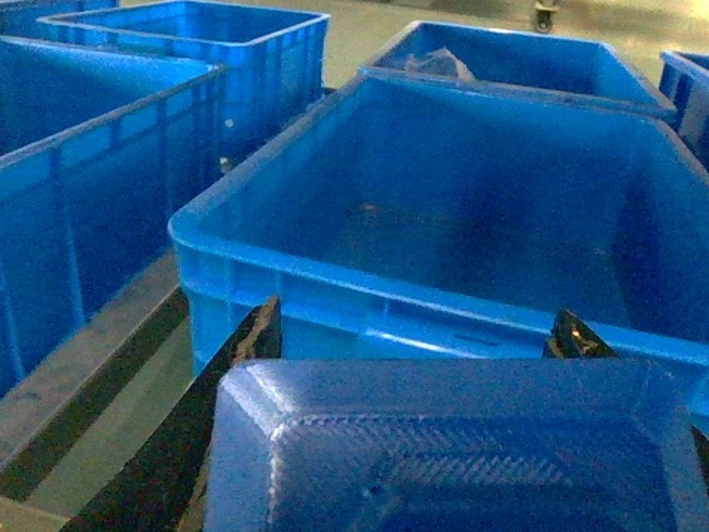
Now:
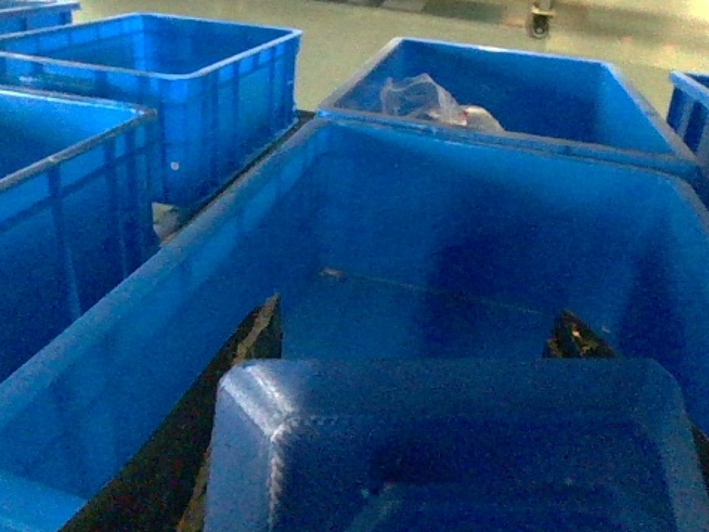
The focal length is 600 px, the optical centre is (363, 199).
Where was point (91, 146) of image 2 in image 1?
[185, 87]
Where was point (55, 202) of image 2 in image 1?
[161, 130]
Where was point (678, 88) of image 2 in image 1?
[667, 64]
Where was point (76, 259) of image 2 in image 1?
[170, 180]
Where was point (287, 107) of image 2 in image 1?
[317, 83]
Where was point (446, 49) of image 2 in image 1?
[460, 31]
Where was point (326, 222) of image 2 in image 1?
[365, 163]
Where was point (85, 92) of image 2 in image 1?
[159, 55]
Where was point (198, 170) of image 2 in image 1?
[247, 129]
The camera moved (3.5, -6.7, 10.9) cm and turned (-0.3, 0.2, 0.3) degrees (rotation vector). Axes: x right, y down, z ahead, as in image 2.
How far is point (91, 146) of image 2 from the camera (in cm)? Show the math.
Same point in image 1: (185, 87)
Lens distortion: small
Corrected for the turn = (185, 87) rotated by (0.3, -0.2, -0.3) degrees = (182, 85)
Disparity in x = 182 - 91 = 91 px
Pixels from centre = 182 - 363 = -181 px
Depth = (focal length * move right - pixels from centre * move ahead) / disparity = (600 * 3.5 - (-181) * 10.9) / 91 = (2100 - (-1972.9)) / 91 = 4072.9 / 91 = 44.8 cm
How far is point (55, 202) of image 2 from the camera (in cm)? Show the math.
Same point in image 1: (161, 130)
Lens distortion: small
Corrected for the turn = (161, 130) rotated by (0.3, -0.2, -0.3) degrees = (158, 128)
Disparity in x = 158 - 55 = 103 px
Pixels from centre = 158 - 363 = -205 px
Depth = (focal length * move right - pixels from centre * move ahead) / disparity = (600 * 3.5 - (-205) * 10.9) / 103 = (2100 - (-2234.5)) / 103 = 4334.5 / 103 = 42.1 cm
